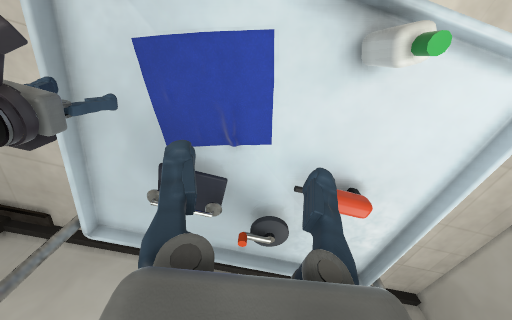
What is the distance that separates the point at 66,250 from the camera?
1643mm

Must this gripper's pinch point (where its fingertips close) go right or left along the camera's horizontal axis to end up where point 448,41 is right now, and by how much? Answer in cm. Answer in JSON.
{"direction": "right", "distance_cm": 23.6}

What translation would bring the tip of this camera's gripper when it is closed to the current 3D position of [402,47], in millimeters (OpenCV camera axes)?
(207, -162, 138)

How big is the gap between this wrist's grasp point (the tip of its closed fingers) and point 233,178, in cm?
40.4

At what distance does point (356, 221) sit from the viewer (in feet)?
1.932

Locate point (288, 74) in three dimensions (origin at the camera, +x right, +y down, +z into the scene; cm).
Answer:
(6.8, -17.8, 38.7)

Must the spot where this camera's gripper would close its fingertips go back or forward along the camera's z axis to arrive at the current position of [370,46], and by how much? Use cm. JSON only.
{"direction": "forward", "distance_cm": 19.9}

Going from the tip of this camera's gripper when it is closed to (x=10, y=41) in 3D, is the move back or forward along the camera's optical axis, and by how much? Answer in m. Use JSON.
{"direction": "forward", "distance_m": 0.042}

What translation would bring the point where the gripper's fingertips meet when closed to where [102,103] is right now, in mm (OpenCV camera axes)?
(-219, -86, 145)

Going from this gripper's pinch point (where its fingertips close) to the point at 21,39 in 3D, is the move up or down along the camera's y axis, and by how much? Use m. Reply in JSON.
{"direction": "up", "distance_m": 0.115}

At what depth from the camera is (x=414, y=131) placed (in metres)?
0.441

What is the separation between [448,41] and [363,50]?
0.454ft

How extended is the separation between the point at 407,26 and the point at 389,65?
50 millimetres

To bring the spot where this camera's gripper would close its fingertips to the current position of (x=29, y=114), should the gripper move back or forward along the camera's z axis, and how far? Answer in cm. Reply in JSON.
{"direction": "forward", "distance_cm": 6.9}

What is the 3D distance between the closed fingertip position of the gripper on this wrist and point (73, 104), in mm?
267

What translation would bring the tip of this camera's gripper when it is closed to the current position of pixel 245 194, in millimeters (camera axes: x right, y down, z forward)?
(-29, 96, 423)

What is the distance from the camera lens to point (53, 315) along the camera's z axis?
129.4 centimetres

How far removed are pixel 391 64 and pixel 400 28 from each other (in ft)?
0.147

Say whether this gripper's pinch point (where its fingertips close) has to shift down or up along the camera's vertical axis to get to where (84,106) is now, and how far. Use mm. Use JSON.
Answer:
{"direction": "up", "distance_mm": 76}

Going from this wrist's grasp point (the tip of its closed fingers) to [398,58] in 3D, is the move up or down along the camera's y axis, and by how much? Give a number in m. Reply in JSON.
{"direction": "up", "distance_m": 0.152}
